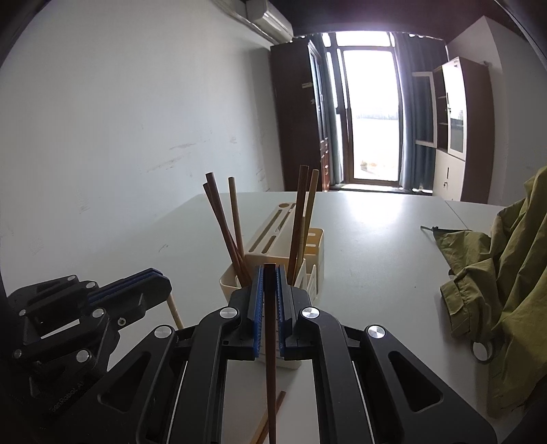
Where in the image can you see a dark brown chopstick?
[271,359]

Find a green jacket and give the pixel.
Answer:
[506, 290]

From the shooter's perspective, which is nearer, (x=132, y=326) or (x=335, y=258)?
(x=132, y=326)

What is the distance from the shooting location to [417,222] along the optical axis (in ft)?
1.741

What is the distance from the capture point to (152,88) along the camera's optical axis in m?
0.718

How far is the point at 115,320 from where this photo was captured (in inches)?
2.90

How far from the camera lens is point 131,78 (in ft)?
1.955

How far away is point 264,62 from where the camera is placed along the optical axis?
1673 mm

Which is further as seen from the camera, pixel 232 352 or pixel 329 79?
pixel 329 79

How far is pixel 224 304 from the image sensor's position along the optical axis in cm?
37.8

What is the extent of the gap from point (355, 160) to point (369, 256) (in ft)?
9.795

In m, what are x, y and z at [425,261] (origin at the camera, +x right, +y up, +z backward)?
(0.348, -0.086, -0.385)

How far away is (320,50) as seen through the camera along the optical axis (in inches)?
88.19

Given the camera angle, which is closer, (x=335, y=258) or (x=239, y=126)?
(x=335, y=258)

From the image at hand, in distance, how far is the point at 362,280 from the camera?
38.2 centimetres

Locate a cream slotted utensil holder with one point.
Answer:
[309,273]

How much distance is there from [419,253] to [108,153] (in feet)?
3.520

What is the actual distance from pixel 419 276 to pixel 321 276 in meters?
0.218

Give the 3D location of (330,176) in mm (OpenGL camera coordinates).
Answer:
(848, 702, -2970)

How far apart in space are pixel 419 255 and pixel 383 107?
295.6 cm
